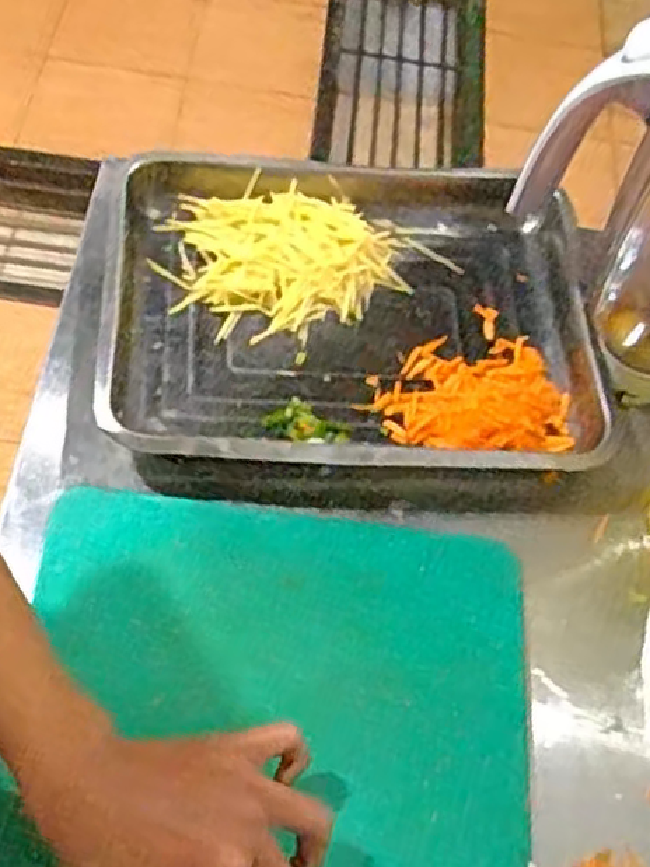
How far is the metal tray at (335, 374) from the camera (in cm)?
67.9
